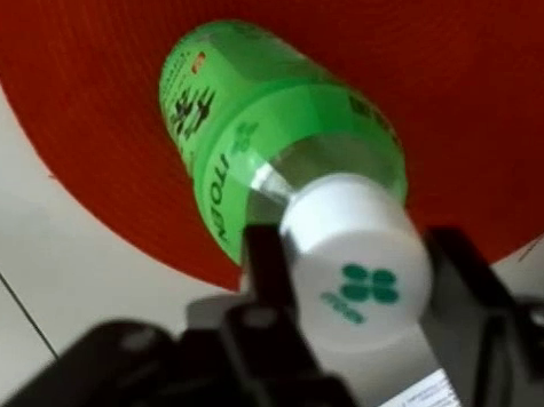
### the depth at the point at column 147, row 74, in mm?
about 392 mm

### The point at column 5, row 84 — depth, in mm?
about 380 mm

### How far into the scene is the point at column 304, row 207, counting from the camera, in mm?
about 175 mm

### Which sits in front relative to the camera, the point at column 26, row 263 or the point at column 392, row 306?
the point at column 392, row 306

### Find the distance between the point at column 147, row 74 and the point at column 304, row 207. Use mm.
about 236 mm

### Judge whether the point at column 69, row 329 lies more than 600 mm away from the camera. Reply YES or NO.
NO

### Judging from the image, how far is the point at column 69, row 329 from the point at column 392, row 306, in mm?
about 295 mm

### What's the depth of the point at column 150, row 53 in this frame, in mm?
about 389 mm

